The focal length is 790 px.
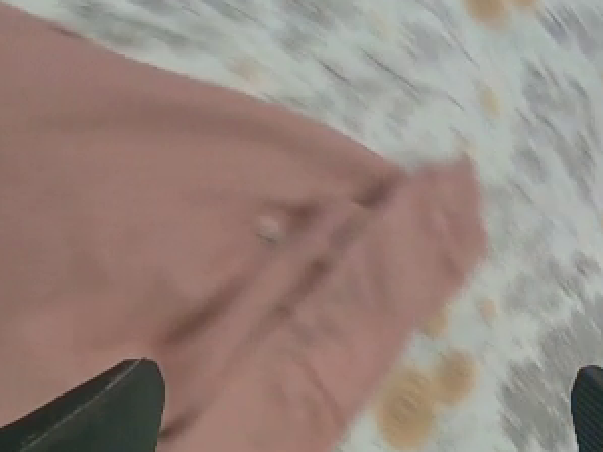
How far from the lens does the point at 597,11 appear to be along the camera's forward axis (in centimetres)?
55.6

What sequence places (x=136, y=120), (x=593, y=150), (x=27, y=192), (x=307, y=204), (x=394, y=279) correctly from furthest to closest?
1. (x=593, y=150)
2. (x=394, y=279)
3. (x=307, y=204)
4. (x=136, y=120)
5. (x=27, y=192)

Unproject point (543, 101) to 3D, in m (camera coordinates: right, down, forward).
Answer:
(0.158, -0.081, 0.512)

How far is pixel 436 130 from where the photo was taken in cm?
45.4

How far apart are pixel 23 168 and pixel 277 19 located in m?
0.148

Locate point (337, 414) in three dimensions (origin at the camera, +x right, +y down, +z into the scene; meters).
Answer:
(0.018, 0.095, 0.392)

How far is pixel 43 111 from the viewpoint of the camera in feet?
1.082

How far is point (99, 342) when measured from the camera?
331mm

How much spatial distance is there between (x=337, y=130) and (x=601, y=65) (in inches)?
9.79

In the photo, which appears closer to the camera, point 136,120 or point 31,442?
point 31,442

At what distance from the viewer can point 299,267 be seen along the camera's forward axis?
0.380m

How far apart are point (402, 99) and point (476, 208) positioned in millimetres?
80

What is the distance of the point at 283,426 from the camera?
37.4cm

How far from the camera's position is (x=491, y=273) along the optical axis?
46.8 cm

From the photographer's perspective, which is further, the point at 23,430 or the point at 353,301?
the point at 353,301

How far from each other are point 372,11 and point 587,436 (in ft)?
1.111

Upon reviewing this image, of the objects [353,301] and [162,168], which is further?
[353,301]

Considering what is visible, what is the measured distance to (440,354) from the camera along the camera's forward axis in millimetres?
438

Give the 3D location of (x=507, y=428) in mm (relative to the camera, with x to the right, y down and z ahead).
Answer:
(125, 123, 463)

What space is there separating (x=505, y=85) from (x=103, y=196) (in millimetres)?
269

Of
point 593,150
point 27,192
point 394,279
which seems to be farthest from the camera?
point 593,150

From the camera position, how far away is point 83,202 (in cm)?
33.5

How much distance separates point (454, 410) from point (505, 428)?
1.77 inches
